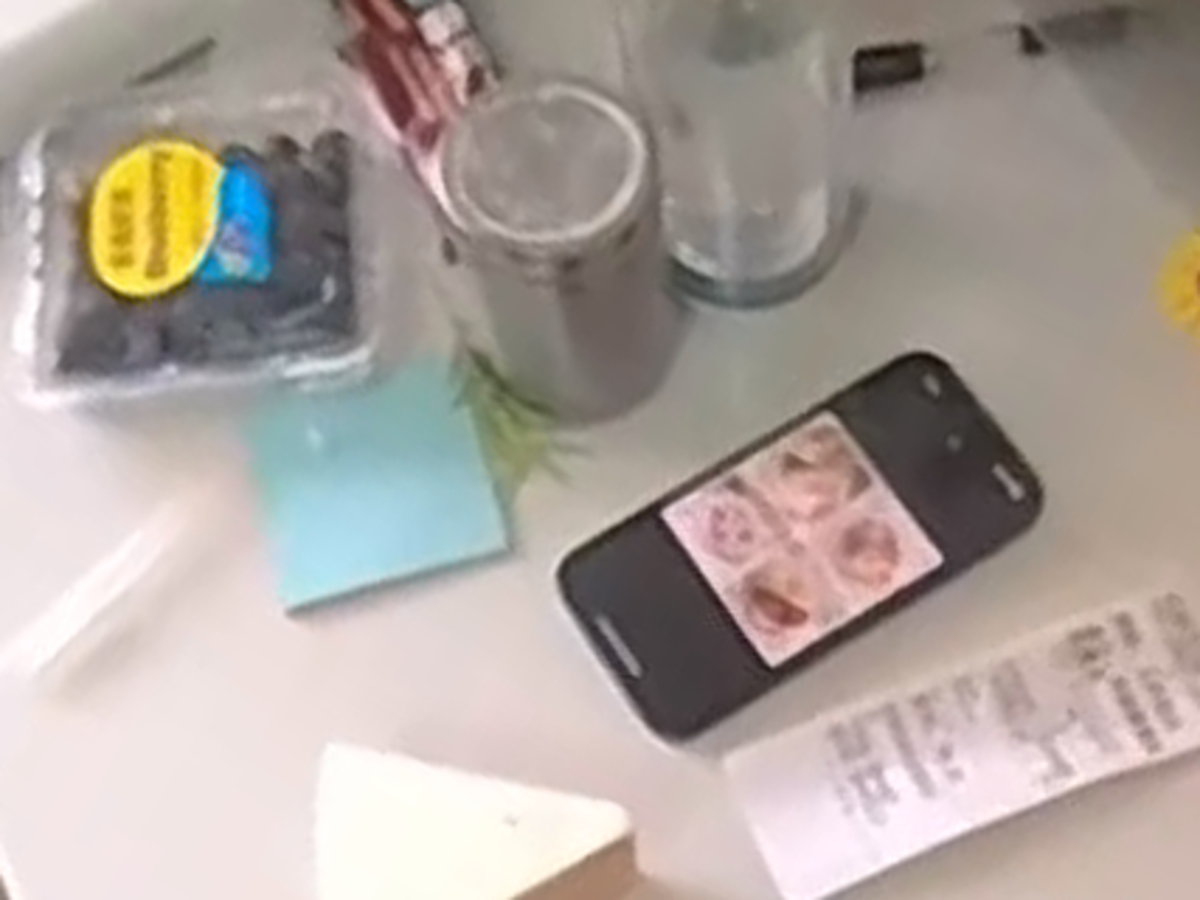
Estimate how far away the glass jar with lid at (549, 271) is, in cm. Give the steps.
Edges: (531, 76), (599, 421)
True span parallel to the image plane ≈ 10.9 cm
Apparent span = √((599 - 531)² + (421 - 76)²) = 352 px
Focal length ≈ 2190 px
Depth = focal length × true span / apparent span = 2190 × 10.9 / 352 = 67.8 cm
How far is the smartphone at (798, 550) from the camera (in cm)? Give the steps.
Edges: (601, 666), (995, 419)
True span parallel to the image plane ≈ 14.8 cm
Apparent span = √((995 - 601)² + (666 - 419)²) = 465 px
Depth = focal length × true span / apparent span = 2190 × 14.8 / 465 = 69.7 cm
